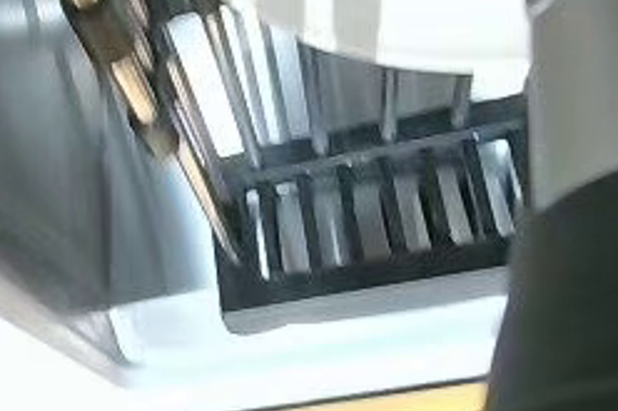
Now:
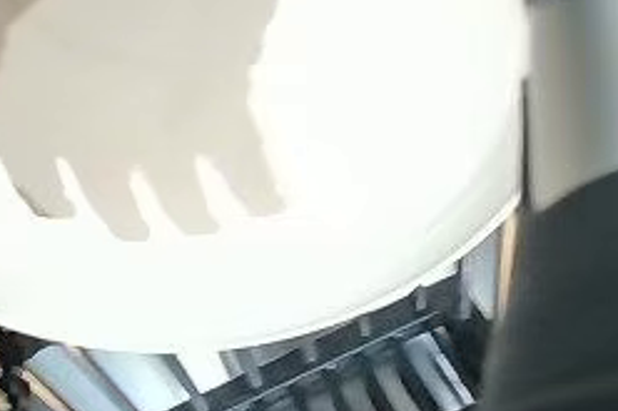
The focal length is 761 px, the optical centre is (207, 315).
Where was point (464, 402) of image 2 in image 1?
hidden
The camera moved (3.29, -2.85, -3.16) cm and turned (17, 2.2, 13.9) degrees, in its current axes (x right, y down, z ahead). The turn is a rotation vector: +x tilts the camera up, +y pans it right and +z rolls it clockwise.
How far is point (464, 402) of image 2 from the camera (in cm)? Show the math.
Match in image 1: hidden, so can't triangulate
Estimated depth: about 35.7 cm
